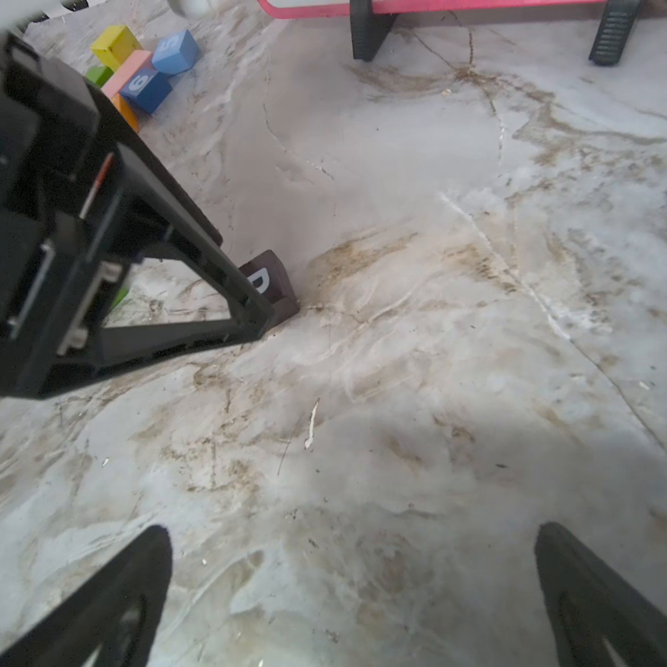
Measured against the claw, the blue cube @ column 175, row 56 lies left.
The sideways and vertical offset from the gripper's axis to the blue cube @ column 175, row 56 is 6.0 in left and 5.5 in up.
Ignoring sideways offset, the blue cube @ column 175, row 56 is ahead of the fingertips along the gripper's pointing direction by 12.1 in.
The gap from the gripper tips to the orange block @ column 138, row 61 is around 15.8 in.
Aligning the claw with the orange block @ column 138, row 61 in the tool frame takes 7.5 in left and 5.5 in up.
